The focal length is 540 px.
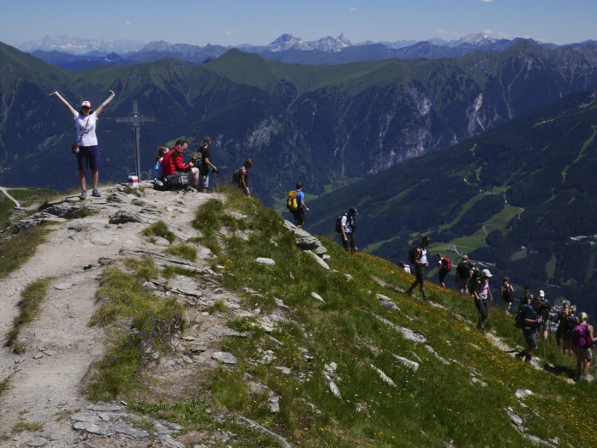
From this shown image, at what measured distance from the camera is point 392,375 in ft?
45.8

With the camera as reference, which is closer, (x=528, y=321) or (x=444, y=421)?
(x=444, y=421)

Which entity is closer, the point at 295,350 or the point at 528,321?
the point at 295,350

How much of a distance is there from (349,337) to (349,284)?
4574mm

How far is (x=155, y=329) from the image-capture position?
1147cm

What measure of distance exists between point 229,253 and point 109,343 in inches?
286

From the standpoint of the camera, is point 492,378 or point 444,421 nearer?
point 444,421

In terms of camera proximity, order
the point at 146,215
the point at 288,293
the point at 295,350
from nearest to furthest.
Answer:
the point at 295,350
the point at 288,293
the point at 146,215

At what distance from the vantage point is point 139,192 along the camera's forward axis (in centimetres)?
2331

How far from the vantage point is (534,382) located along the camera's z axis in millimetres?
19477

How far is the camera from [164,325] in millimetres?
11746

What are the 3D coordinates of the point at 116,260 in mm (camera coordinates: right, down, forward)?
(-5003, 1018, 14865)

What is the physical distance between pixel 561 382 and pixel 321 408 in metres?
14.2

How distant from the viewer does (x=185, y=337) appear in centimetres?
1204

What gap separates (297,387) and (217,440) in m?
2.73

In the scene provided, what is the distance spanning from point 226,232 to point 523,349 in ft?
46.6

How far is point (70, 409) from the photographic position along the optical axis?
9.04m

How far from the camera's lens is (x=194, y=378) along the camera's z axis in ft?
34.8

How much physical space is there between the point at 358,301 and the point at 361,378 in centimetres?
599

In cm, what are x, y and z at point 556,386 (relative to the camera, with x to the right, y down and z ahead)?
(976, 616, 2010)

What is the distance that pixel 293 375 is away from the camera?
38.4 ft

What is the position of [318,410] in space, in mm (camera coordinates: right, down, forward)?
(396, 3746, 10736)

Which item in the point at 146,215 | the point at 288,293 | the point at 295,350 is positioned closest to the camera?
the point at 295,350
